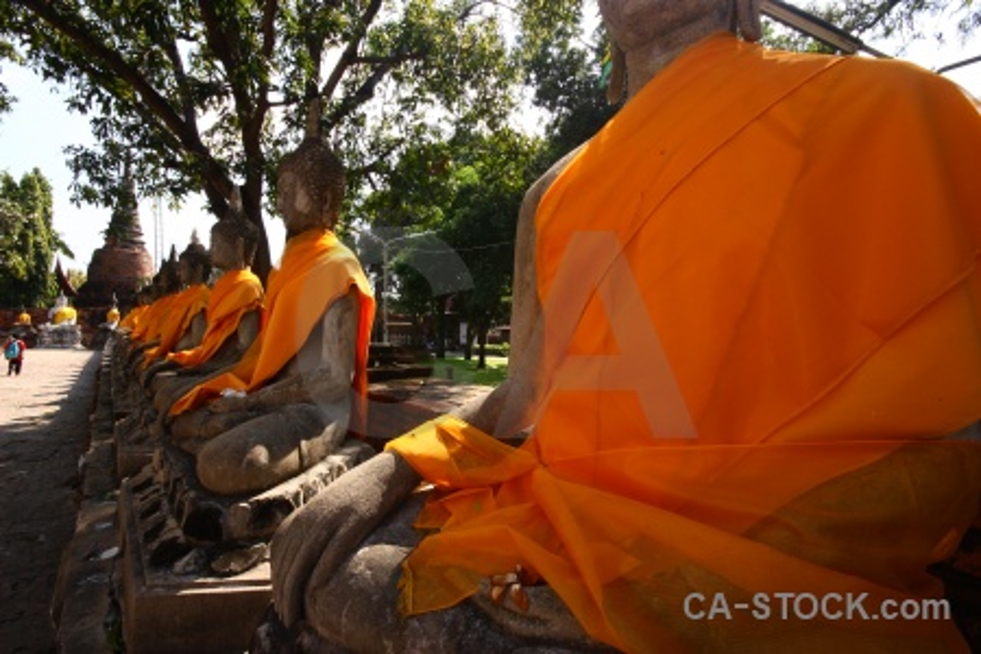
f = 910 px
* **the buddha statue @ column 288, row 347 length estimate:** 1.59 m.
* **the orange cloth draped on statue @ column 297, row 317 camera range:** 3.75 m.
